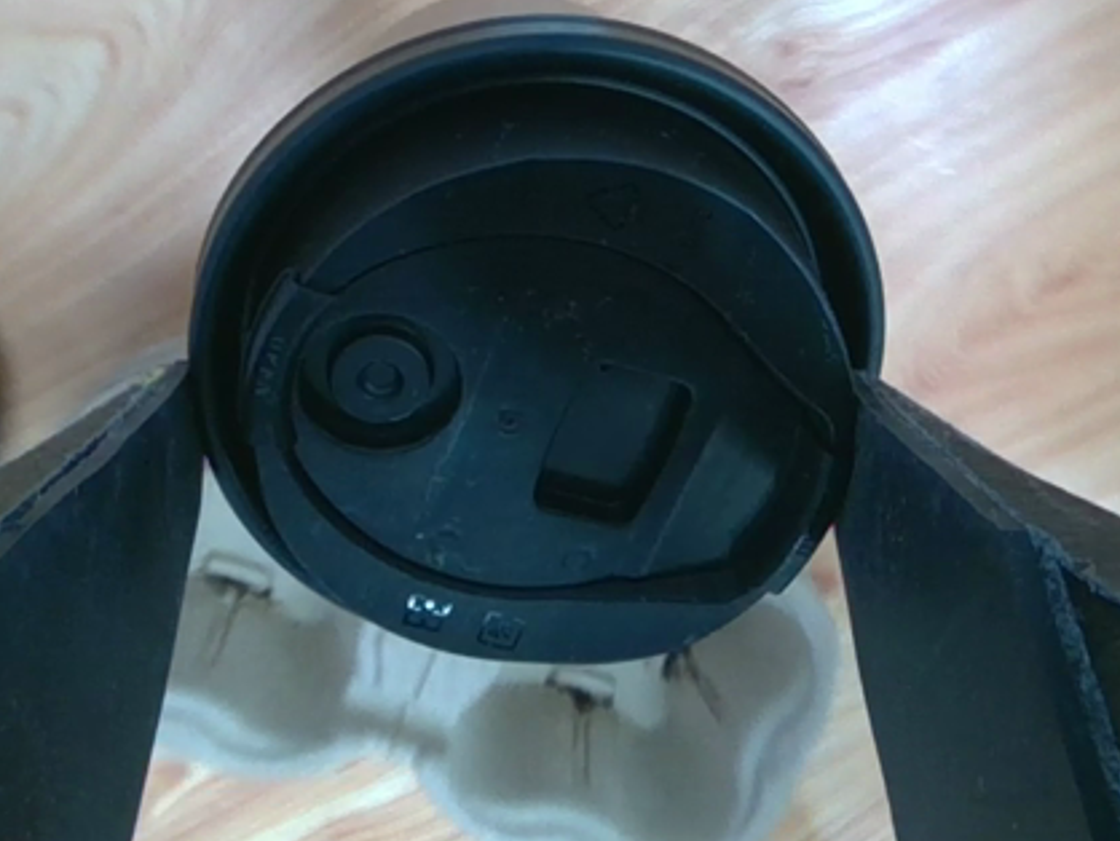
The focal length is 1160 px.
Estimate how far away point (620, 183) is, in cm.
12.7
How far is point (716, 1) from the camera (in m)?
0.335
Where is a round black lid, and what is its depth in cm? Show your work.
Position in the image: (539, 301)
Opposite edges: (205, 250), (850, 420)
Apparent size = sqrt((850 - 205)^2 + (420 - 250)^2) = 667 px
Real size ≈ 7.9 cm
Distance from the camera = focal length * real size / apparent size = 1160 * 7.9 / 667 = 13.7 cm
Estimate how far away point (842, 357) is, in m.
0.134
